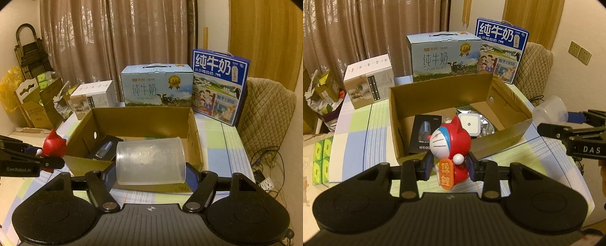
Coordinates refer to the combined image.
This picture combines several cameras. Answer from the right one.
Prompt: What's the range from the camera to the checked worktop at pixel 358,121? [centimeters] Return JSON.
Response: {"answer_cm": 41.4}

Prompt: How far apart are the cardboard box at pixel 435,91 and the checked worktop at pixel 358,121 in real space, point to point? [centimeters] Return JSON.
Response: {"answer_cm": 29.0}

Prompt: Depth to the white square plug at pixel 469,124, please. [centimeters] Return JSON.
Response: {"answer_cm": 38.2}

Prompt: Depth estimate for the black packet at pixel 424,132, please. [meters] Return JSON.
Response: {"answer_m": 0.358}

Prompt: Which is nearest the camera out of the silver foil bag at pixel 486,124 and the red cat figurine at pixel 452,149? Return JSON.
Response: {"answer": "red cat figurine"}

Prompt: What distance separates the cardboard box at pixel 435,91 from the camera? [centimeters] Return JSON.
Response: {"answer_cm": 40.6}

